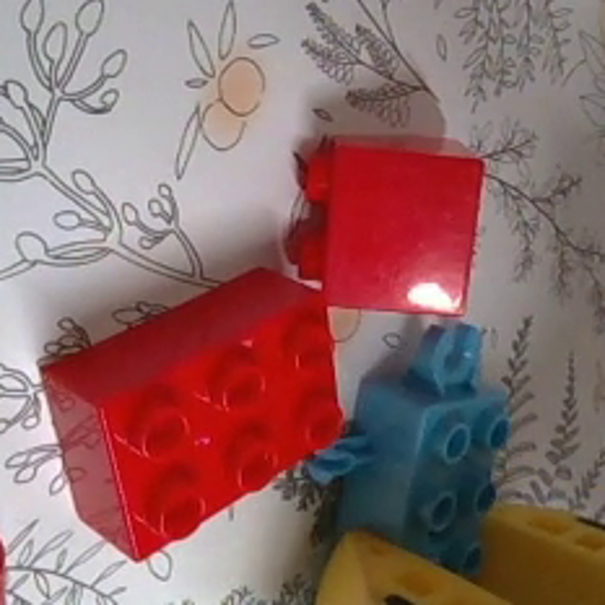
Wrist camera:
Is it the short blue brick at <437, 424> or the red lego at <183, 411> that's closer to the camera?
The red lego
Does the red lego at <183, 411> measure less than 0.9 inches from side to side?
No
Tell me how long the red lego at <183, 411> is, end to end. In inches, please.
About 2 inches
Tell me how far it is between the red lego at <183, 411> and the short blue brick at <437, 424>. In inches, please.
About 3 inches
